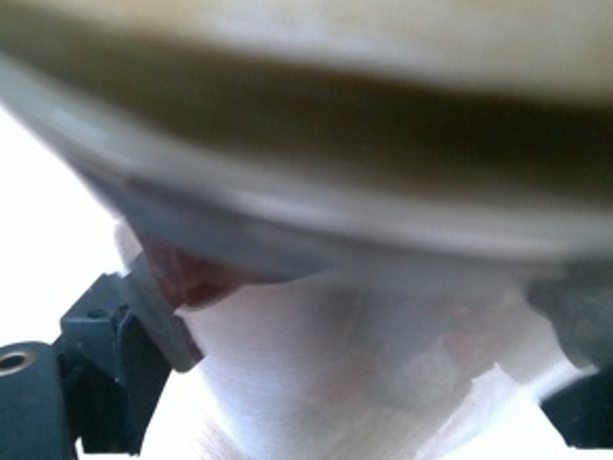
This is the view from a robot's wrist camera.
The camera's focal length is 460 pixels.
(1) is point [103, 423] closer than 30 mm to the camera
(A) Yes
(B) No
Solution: (B)
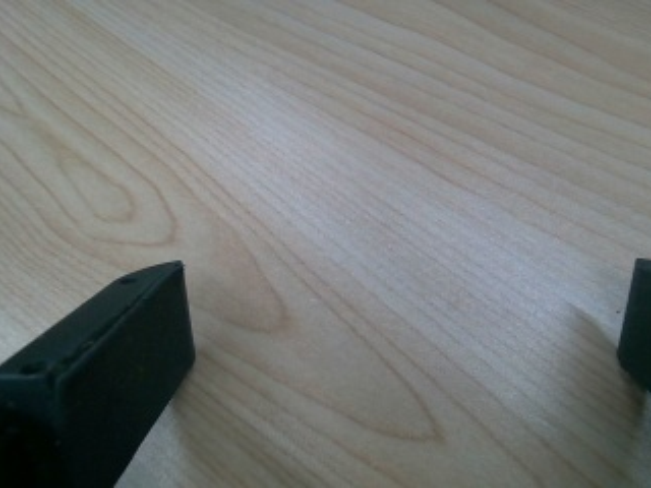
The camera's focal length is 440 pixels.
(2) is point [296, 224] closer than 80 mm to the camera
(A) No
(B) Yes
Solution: (A)
